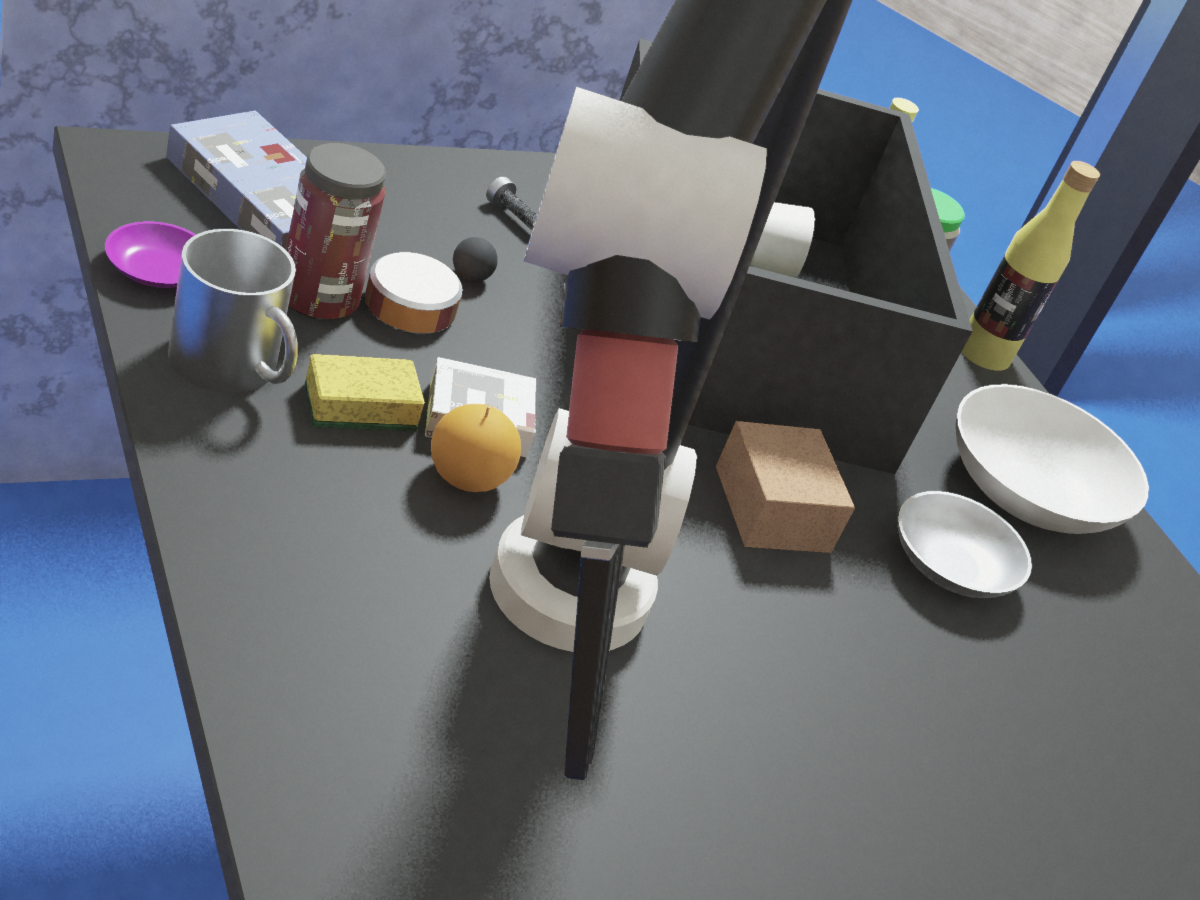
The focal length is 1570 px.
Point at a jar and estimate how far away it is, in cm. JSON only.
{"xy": [334, 229], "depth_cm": 133.0}
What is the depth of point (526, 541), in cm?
120.4
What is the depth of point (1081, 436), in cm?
154.8
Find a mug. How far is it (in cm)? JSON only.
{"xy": [229, 322], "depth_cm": 124.1}
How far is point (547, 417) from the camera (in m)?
1.38
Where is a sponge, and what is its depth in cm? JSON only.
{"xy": [363, 393], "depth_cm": 128.5}
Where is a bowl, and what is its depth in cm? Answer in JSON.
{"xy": [1048, 460], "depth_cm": 154.7}
